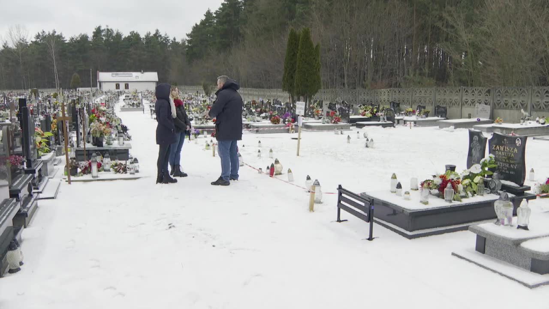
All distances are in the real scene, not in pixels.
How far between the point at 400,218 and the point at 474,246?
3.18 ft

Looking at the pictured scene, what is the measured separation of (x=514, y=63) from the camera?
82.1 ft

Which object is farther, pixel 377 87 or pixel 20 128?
pixel 377 87

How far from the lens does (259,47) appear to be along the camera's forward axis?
178ft

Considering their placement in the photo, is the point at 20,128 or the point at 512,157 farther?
the point at 20,128

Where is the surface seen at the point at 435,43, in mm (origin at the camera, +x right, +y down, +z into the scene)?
(14933, -10307, 42094)

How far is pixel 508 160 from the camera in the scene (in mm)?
6793

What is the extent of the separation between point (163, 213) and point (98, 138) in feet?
19.4

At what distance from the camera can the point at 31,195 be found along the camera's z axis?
6863 millimetres

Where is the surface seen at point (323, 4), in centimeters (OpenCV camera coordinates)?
(490, -1501, 4522)

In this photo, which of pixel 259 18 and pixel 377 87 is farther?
pixel 259 18

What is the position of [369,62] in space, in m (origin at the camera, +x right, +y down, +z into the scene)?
(8.24, -8.05, 39.44)

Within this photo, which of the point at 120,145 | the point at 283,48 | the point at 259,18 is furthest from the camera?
the point at 259,18

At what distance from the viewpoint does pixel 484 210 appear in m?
6.32

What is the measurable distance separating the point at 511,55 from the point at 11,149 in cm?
2578

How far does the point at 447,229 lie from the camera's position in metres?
6.00

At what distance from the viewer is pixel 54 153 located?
10617 mm

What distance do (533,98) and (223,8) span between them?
59.7 meters

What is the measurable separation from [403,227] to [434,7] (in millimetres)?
38424

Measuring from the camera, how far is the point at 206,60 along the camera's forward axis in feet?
260

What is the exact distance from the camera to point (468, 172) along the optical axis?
6.68m

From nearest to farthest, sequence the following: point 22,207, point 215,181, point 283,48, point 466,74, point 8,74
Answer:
point 22,207
point 215,181
point 466,74
point 283,48
point 8,74

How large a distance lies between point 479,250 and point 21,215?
5.69m
